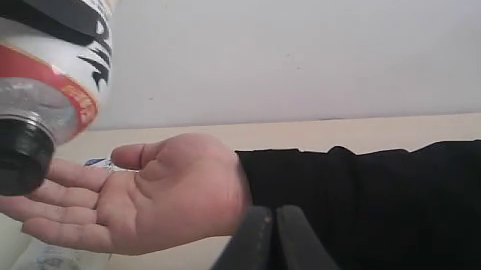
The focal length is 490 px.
Q1. The held bottle near x=42, y=55 is the target. How far do I shift sideways and vertically to align?
A1. 8.6 cm to the left, 2.6 cm up

Q2. what is distance of the held bottle near x=42, y=55 to the camera
A2. 18.7 cm

